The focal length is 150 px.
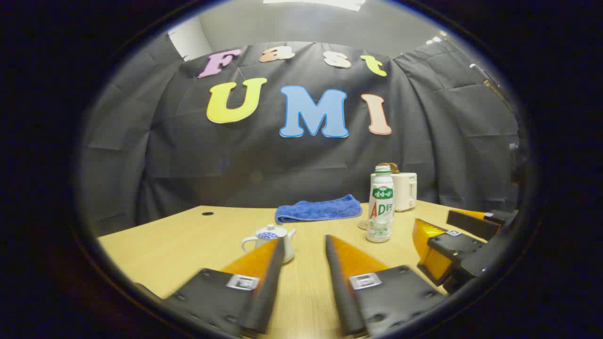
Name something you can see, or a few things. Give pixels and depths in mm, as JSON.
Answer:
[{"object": "wooden table", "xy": [188, 240], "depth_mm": 287}, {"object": "small white teapot", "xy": [266, 237], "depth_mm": 238}, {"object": "folded blue towel", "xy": [318, 208], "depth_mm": 573}, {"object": "bottle", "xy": [380, 205], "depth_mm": 282}]

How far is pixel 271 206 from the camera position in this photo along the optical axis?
0.72 meters

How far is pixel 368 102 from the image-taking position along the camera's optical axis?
0.74 metres

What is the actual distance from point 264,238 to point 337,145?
620 millimetres

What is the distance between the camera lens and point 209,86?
65.1 cm

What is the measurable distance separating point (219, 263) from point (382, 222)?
35.9cm

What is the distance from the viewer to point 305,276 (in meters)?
0.20

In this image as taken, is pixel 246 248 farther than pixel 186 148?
No

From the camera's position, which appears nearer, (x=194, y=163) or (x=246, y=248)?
(x=246, y=248)

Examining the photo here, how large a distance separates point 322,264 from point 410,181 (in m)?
0.46

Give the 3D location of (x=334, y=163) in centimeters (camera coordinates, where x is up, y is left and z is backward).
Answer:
(5.4, -14.2, -73.8)

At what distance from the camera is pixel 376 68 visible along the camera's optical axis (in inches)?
28.70

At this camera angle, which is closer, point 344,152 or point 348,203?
point 348,203

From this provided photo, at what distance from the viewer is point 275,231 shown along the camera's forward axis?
0.26 meters

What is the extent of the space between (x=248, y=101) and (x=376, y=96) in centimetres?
74.1

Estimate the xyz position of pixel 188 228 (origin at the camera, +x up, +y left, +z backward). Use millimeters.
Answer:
(-216, 403, -373)

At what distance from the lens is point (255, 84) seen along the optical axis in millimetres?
679

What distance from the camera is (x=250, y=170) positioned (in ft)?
2.32
